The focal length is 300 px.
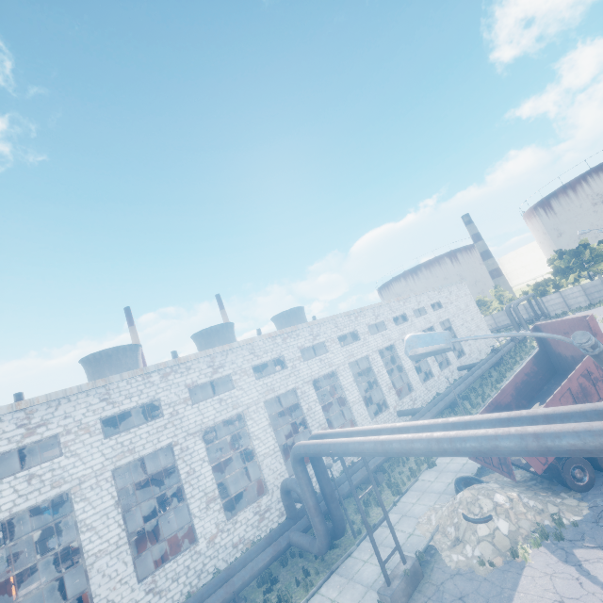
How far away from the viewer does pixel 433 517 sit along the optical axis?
13.1 m

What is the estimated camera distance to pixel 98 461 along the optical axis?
1457 centimetres

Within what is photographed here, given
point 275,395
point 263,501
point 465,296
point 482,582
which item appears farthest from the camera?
point 465,296

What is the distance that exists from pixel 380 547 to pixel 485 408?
26.0 ft

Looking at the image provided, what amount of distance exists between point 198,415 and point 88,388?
5.87m

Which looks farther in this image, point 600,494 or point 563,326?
point 563,326

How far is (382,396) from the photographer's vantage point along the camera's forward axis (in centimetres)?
2775

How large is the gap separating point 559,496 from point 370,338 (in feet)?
60.7

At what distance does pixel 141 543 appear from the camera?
55.2 ft

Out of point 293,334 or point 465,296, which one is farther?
point 465,296

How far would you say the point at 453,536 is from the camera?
11.6 m

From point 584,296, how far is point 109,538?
223 feet

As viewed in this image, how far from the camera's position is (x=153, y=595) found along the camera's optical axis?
13.9 m

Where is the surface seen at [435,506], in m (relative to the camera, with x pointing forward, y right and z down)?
(14.00, 6.23, 9.52)

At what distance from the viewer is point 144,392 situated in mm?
16766

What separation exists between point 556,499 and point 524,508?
1386mm

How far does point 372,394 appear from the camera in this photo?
31.8 metres

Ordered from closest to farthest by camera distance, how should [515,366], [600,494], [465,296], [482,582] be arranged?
[482,582], [600,494], [515,366], [465,296]

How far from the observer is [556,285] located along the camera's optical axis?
54688 millimetres

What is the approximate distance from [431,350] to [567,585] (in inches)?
357

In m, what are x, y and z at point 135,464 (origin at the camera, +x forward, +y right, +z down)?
(29.97, -16.53, 16.25)

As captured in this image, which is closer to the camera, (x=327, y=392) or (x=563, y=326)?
(x=563, y=326)

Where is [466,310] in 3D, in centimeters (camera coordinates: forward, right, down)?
(4419, 2423, 131)
